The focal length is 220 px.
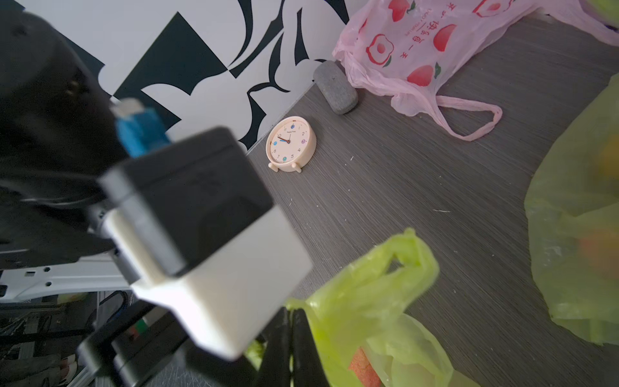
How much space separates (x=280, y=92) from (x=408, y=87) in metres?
0.351

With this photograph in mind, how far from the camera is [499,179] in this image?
32.4 cm

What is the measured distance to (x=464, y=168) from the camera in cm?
35.0

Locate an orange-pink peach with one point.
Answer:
(363, 367)

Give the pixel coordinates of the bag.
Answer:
(368, 289)

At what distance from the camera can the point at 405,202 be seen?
37.9 cm

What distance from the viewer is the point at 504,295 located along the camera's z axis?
11.21 inches

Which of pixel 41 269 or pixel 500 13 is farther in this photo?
pixel 500 13

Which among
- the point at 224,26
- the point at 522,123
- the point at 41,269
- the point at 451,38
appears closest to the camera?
the point at 41,269

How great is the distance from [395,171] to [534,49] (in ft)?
0.903

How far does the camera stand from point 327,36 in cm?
58.6

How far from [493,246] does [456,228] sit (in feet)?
0.154

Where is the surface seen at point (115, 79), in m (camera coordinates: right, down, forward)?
(-0.357, -0.211, 0.423)

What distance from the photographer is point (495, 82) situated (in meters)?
0.364

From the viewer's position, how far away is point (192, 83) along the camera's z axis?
1.630 feet

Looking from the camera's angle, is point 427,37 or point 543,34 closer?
point 543,34

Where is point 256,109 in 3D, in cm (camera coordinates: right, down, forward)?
(-11.9, -22.9, 61.7)

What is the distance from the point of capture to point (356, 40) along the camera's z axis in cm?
46.3

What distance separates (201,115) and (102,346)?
55.0 centimetres
